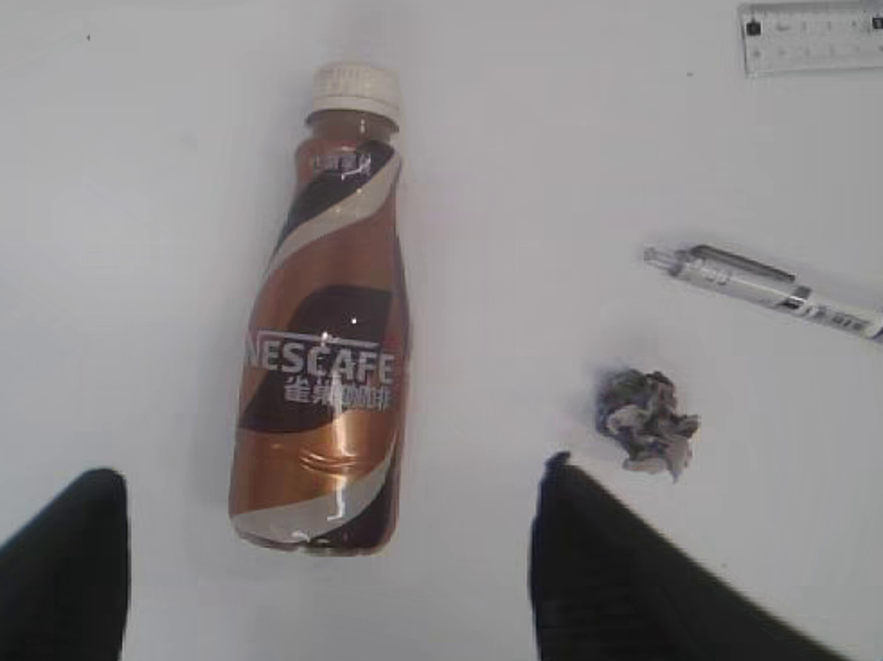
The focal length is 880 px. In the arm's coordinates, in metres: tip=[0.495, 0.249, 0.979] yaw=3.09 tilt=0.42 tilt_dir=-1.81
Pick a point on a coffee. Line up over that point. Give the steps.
Coffee: at (328, 345)
Where the gripper would land: (281, 419)
Error right in the picture ≈ 0.015 m
Error up in the picture ≈ 0.024 m
Picture right, in the arm's axes = (cos(yaw), sin(yaw)) = (cos(3.09), sin(3.09)) = (-0.999, 0.052)
Picture up, in the arm's axes = (-sin(yaw), cos(yaw)) = (-0.052, -0.999)
Move = error right * picture right + error up * picture up = 0.015 * (-0.999, 0.052) + 0.024 * (-0.052, -0.999) = (-0.016, -0.023) m
Goal = tip + move = (0.495, 0.249) + (-0.016, -0.023) = (0.479, 0.226) m
Length of the move = sqrt((-0.016)^2 + (-0.023)^2) = 0.028 m
Already lined up (within 0.02 m)? 0.028 >= 0.02, so no
